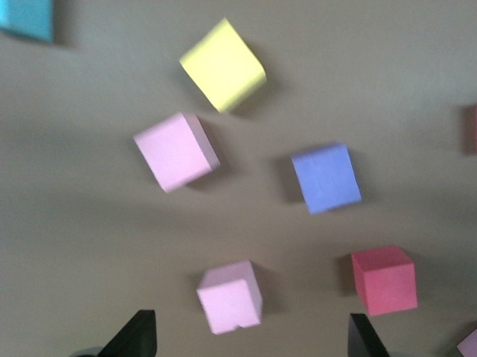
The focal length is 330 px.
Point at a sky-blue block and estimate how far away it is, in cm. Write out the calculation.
Location: (324, 169)
Opposite edges: (300, 185), (353, 170)
Size in the image = √((353 - 300)² + (185 - 170)²) = 55 px
Actual size ≈ 5.9 cm
Distance = focal length × actual size / size in the image = 330 × 5.9 / 55 = 35.4 cm
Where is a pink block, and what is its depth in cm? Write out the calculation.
Location: (175, 148)
Opposite edges: (162, 122), (192, 180)
Size in the image = √((192 - 162)² + (180 - 122)²) = 65 px
Actual size ≈ 6.7 cm
Distance = focal length × actual size / size in the image = 330 × 6.7 / 65 = 34.0 cm
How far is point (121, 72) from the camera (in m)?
0.385
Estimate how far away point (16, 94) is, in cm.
39.2
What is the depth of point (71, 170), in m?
0.414
